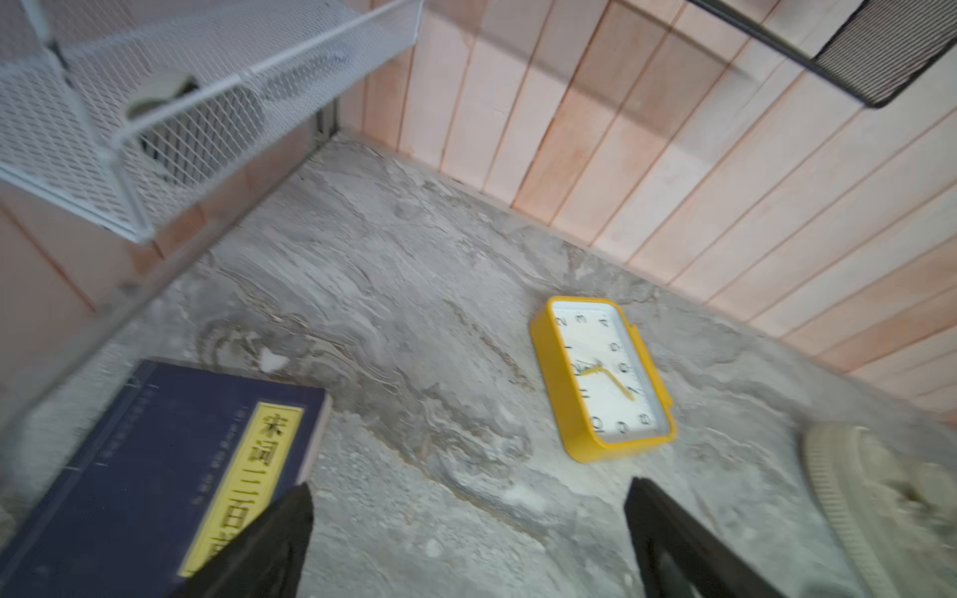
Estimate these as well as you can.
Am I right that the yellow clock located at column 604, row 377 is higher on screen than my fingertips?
Yes.
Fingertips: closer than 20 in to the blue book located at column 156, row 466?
yes
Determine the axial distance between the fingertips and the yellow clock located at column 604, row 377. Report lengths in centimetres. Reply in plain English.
Along where the gripper points, the separation between its tips and the yellow clock located at column 604, row 377 is 19.5 cm.
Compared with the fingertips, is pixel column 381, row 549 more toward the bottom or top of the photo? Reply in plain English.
Pixel column 381, row 549 is closer to the bottom edge than the fingertips.
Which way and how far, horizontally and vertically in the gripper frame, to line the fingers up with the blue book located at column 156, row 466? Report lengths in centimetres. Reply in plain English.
The in-plane displacement from the gripper axis to the blue book located at column 156, row 466 amounts to 18.7 cm to the left and 8.2 cm down.
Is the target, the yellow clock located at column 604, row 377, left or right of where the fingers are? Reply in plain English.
Aligning the TCP with the yellow clock located at column 604, row 377 requires a shift to the right.
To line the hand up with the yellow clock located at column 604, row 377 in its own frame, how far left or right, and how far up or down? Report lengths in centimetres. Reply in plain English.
In the end effector's frame, pointing the fingers straight at the yellow clock located at column 604, row 377 calls for a shift of 12.9 cm to the right and 11.4 cm down.
